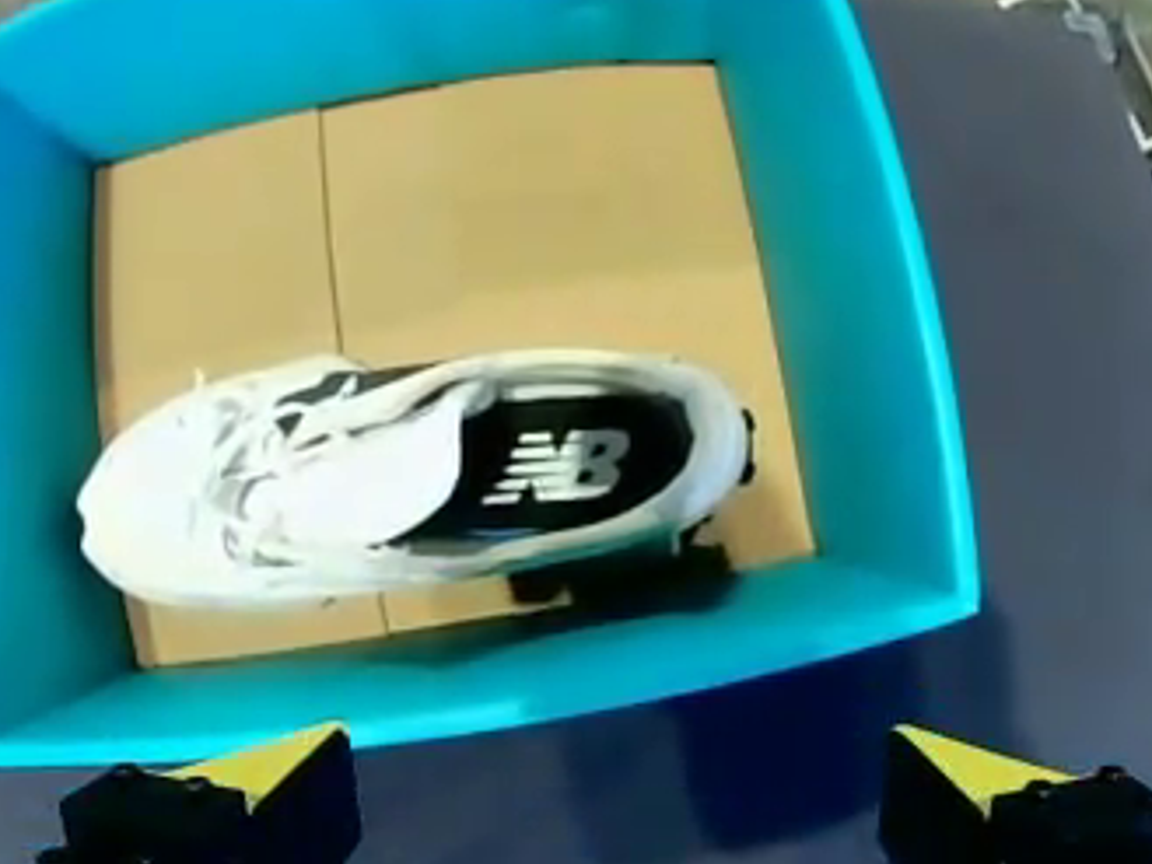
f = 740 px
Q1. the sneaker @ (320, 477), width
No need to be exact.
A1. About 3 inches across.

Q2. Is it the sneaker @ (320, 477) or the black insole @ (554, 466) that's farther from the camera?
A2. The black insole is farther.

Q3. Say how far the black insole @ (554, 466) is from the sneaker @ (320, 477). No need to be exact.
A3. The distance is about 4 inches.

